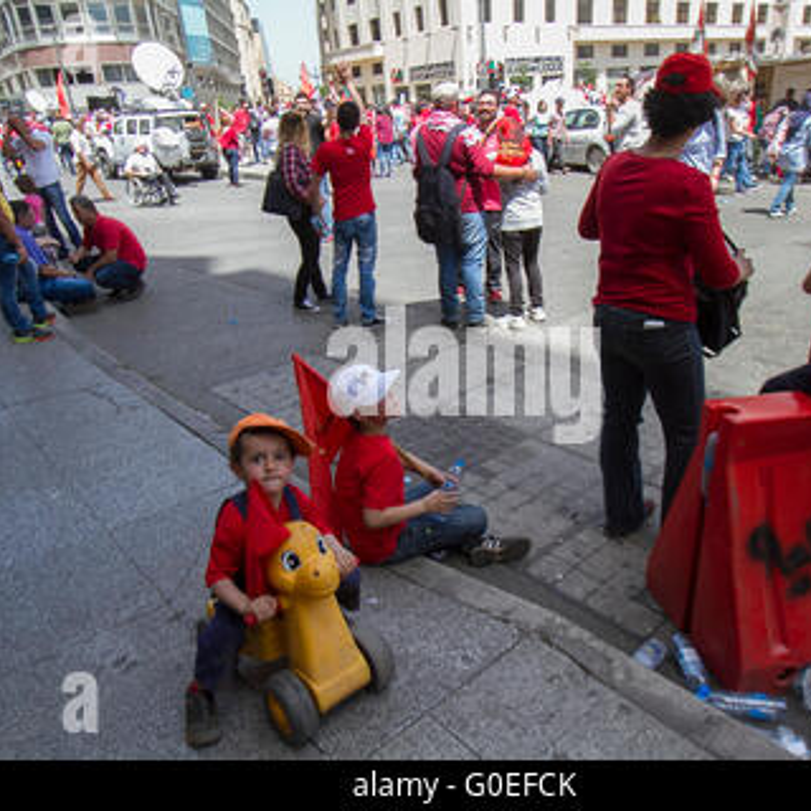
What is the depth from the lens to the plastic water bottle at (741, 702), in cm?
224.2
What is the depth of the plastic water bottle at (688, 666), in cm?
241.4
